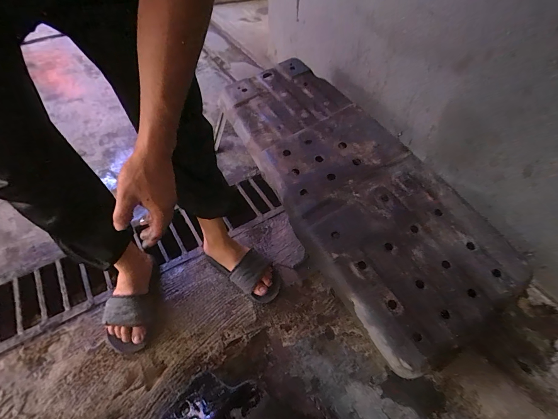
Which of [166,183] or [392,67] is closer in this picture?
[166,183]

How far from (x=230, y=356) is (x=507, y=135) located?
785mm

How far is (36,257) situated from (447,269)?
1052mm

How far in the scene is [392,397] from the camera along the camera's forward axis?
62.3 centimetres

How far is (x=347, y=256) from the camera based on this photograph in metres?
0.679

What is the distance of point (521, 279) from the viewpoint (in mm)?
655

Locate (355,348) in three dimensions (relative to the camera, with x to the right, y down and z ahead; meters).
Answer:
(0.181, 0.327, 0.680)

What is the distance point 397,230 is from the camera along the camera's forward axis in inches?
27.83

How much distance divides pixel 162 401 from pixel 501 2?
0.973 metres

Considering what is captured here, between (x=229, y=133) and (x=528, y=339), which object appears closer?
(x=528, y=339)

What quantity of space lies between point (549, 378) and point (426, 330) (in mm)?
334

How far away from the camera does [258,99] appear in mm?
950

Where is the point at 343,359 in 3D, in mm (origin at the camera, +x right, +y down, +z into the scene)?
(150, 348, 669)

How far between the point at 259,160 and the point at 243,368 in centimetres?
53.5

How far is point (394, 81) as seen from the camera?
3.005ft

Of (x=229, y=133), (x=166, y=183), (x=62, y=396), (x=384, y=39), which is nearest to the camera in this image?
(x=166, y=183)

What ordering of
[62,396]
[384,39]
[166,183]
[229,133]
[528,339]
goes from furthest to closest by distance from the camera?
[229,133]
[384,39]
[528,339]
[62,396]
[166,183]

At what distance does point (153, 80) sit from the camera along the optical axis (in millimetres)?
351

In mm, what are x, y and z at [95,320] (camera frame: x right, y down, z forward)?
(-441, 267, 692)

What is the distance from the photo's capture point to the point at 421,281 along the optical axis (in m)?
0.649

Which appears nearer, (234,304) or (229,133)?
(234,304)

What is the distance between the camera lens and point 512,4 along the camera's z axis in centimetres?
43.8

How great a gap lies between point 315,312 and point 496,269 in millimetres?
433
